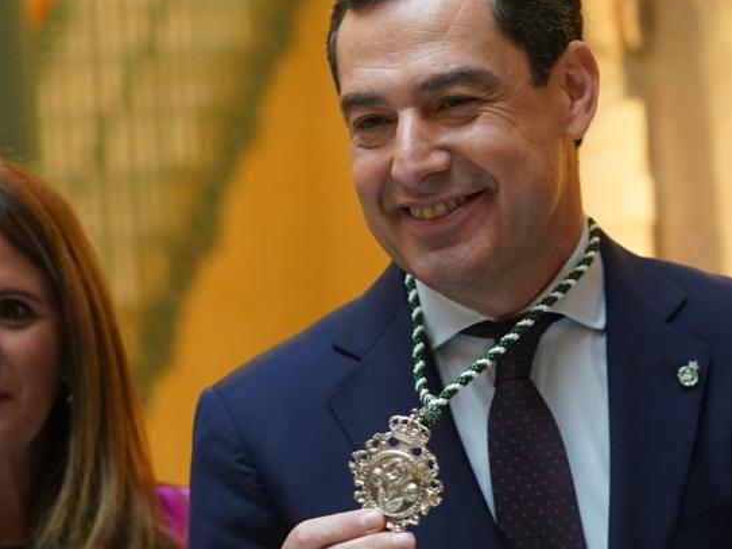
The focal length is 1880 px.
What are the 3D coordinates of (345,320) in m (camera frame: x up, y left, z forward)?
(-0.06, 0.03, 2.56)

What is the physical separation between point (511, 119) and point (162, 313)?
3.87 metres

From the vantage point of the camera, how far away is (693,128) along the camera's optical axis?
15.0 feet

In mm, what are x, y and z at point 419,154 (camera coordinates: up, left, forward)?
(144, -65, 2263)

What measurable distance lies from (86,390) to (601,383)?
0.94m

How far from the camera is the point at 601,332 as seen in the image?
2476 mm

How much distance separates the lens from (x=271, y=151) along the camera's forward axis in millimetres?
6168

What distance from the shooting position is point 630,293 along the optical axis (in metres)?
2.48

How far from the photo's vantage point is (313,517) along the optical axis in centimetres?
237

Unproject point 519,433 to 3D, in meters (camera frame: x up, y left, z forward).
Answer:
(-0.20, -0.19, 2.37)

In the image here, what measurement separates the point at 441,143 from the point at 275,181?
3839 millimetres

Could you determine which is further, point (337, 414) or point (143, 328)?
point (143, 328)

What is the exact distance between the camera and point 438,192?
2278mm

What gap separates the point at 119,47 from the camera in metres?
6.35

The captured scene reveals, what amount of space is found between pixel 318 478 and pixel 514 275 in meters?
0.36

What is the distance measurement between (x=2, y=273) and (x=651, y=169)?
2130 millimetres

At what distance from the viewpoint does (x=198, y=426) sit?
252 cm

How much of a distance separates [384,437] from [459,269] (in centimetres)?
24

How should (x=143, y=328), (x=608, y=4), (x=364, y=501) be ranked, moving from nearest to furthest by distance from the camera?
(x=364, y=501)
(x=608, y=4)
(x=143, y=328)

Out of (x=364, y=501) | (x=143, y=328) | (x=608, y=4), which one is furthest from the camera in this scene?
(x=143, y=328)

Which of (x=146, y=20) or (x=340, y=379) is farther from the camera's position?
(x=146, y=20)

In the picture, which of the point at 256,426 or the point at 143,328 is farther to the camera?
the point at 143,328

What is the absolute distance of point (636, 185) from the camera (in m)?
4.65
